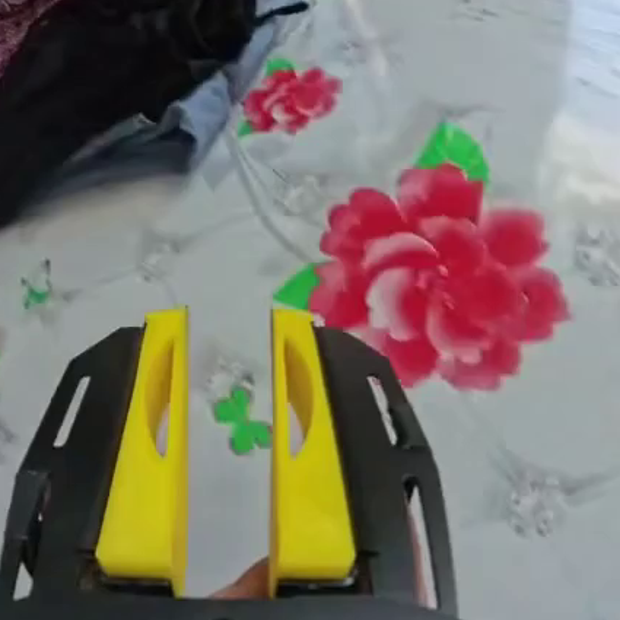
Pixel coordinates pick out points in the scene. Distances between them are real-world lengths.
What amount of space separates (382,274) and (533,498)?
0.139 meters

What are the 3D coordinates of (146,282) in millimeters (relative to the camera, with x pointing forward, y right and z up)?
(279, -117, 21)

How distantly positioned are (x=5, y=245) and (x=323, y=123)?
0.343 m

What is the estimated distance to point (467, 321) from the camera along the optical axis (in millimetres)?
211

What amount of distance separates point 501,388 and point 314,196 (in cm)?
15.7

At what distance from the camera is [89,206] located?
0.323 meters

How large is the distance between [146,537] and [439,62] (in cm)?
32.2

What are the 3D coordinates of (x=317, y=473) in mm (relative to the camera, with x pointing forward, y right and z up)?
(74, 2, -30)

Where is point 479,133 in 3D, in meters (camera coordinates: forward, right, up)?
(0.240, 0.110, 0.108)

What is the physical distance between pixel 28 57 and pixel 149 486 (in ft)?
1.519

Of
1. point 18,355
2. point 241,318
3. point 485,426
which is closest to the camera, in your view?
point 485,426

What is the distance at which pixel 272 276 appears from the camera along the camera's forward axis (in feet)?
0.824

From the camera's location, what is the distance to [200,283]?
0.869 ft

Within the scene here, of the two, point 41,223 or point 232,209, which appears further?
point 41,223

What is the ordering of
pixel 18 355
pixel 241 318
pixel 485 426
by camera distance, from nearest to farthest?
pixel 485 426
pixel 241 318
pixel 18 355

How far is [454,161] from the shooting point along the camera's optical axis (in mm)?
240

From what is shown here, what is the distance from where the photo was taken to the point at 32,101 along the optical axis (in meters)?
0.287

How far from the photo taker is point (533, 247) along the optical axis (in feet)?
0.696

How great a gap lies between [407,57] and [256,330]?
0.742 ft

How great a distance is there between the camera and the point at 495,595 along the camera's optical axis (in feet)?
0.540

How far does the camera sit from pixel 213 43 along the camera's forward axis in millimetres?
259

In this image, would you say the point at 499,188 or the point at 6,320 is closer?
the point at 499,188
